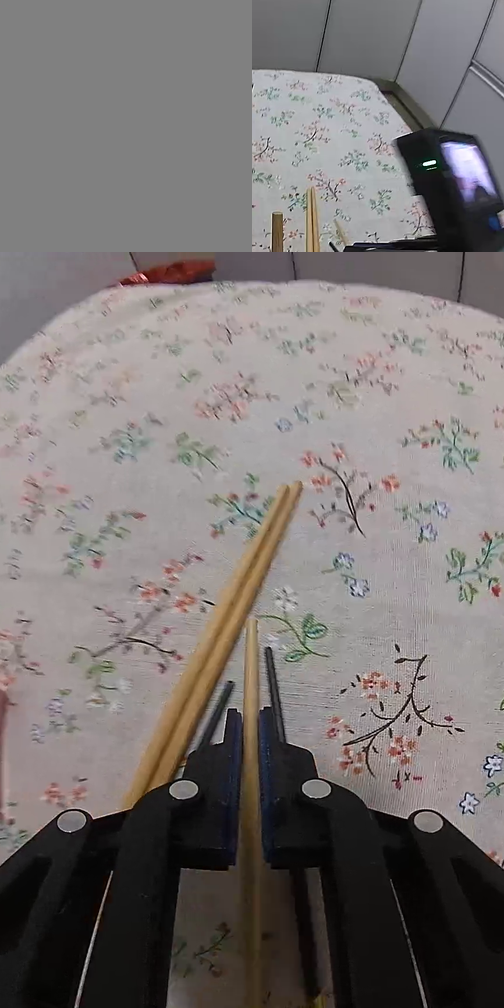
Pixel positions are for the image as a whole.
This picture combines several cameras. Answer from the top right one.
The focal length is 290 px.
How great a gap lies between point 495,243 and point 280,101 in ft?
1.440

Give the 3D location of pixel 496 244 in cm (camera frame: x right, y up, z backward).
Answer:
(7.9, -6.6, -16.4)

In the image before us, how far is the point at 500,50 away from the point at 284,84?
2.311ft

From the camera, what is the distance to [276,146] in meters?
0.412

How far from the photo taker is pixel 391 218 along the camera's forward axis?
14.84 inches

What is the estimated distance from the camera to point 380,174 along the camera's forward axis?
44.2cm

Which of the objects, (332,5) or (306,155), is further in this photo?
(332,5)

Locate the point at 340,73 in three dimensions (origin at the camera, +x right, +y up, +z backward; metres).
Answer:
(-0.151, 0.229, -1.264)

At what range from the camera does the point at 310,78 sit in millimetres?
615

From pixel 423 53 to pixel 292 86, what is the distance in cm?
80.0

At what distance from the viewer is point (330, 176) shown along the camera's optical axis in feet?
1.315

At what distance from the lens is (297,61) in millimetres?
1142

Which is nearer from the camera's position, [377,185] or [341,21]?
[377,185]

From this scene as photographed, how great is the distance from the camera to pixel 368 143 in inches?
19.47

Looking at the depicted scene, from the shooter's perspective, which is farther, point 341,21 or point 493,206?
point 341,21

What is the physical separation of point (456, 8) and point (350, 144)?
83.5 cm

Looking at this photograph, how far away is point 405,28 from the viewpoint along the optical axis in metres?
1.261

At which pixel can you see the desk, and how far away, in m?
[321,115], 0.516 m
